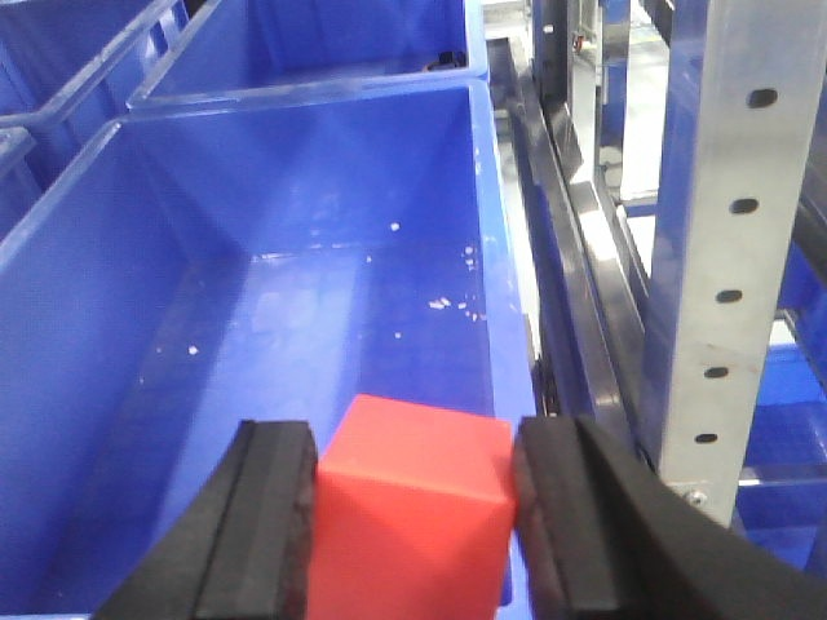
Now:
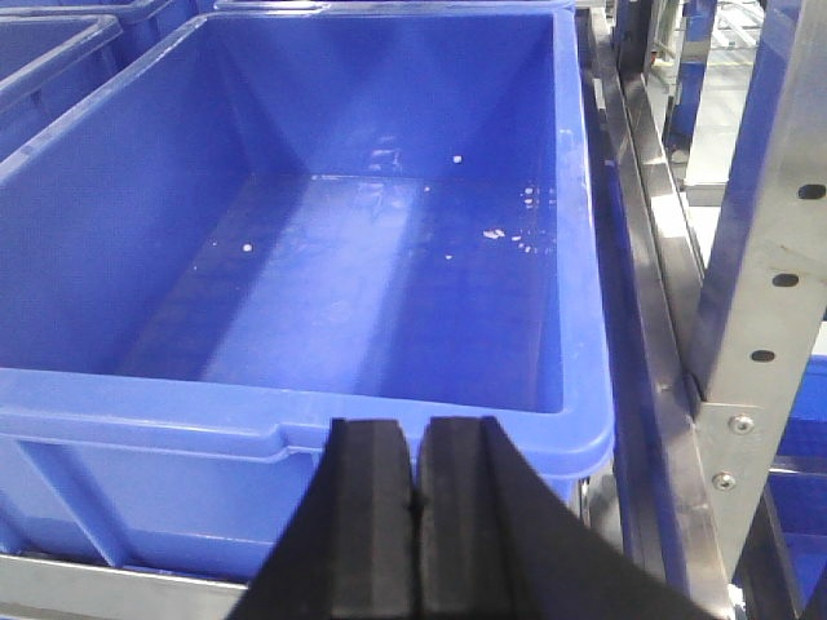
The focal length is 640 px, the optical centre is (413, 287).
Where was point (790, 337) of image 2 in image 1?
[729, 420]
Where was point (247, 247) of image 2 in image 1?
[193, 349]
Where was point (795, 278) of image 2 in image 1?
[725, 370]
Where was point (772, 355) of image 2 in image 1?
[714, 437]
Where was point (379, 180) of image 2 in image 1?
[319, 254]
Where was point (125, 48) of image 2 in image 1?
[43, 158]
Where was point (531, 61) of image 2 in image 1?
[454, 132]
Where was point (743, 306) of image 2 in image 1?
[681, 398]
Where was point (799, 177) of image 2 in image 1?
[715, 285]
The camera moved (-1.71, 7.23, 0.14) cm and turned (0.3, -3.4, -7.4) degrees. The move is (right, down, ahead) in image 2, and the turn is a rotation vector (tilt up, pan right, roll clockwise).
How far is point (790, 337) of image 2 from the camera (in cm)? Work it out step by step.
Match in image 1: (729, 420)
Lens distortion: small
With the camera's turn undone = (729, 420) rotated by (-0.3, 3.4, 7.4) degrees = (757, 471)
Shift in y = 471 - 337 = 134 px
Pixels from centre = 471 - 287 = 184 px
Depth = (focal length * move down - pixels from centre * move ahead) / shift = (640 * 7.23 - 184 * 0.14) / 134 = (4627.2 - 25.76) / 134 = 4601.44 / 134 = 34.3 cm
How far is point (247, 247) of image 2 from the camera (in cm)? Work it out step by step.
Match in image 1: (193, 349)
Lens distortion: small
With the camera's turn undone = (193, 349) rotated by (-0.3, 3.4, 7.4) degrees = (228, 325)
Shift in y = 325 - 247 = 78 px
Pixels from centre = 325 - 287 = 38 px
Depth = (focal length * move down - pixels from centre * move ahead) / shift = (640 * 7.23 - 38 * 0.14) / 78 = (4627.2 - 5.32) / 78 = 4621.88 / 78 = 59.3 cm
